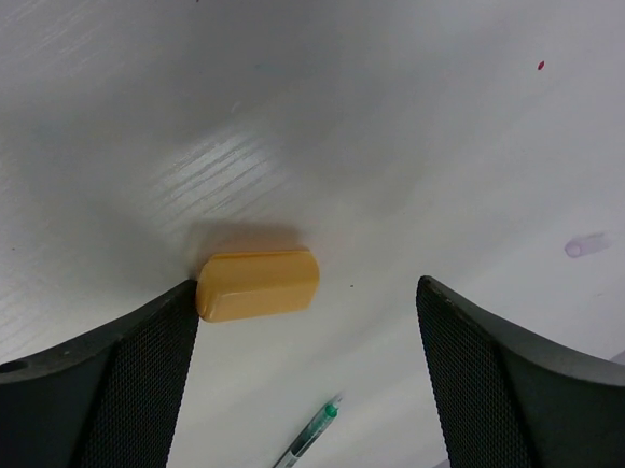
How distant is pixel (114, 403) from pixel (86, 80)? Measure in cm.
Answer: They're about 6.9 centimetres apart.
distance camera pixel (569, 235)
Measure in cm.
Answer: Looks like 24.1 centimetres.
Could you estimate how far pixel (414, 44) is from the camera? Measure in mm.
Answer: Pixel (414, 44) sits about 117 millimetres away.
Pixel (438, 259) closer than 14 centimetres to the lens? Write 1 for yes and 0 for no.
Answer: 0
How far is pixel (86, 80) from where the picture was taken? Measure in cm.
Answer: Its depth is about 9.1 centimetres.
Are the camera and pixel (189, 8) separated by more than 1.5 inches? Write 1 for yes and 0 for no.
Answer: 1
